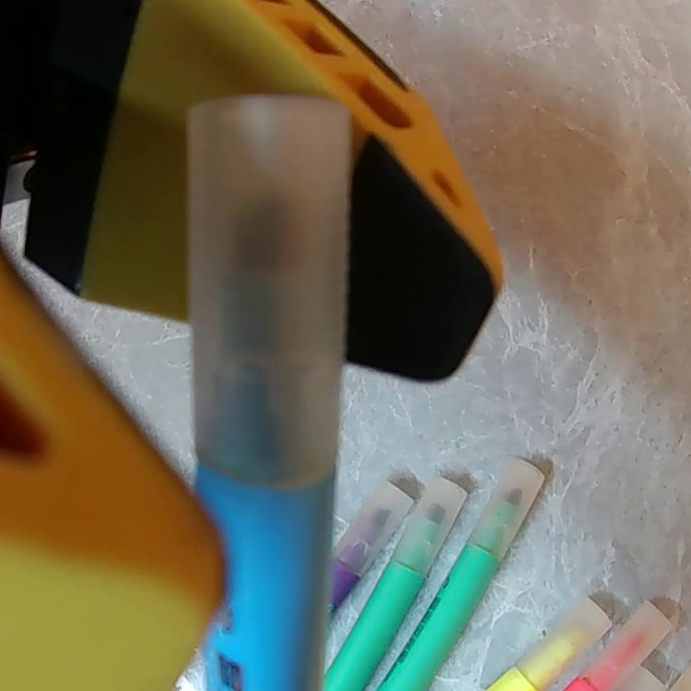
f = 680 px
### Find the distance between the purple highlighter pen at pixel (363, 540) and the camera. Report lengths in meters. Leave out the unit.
0.254

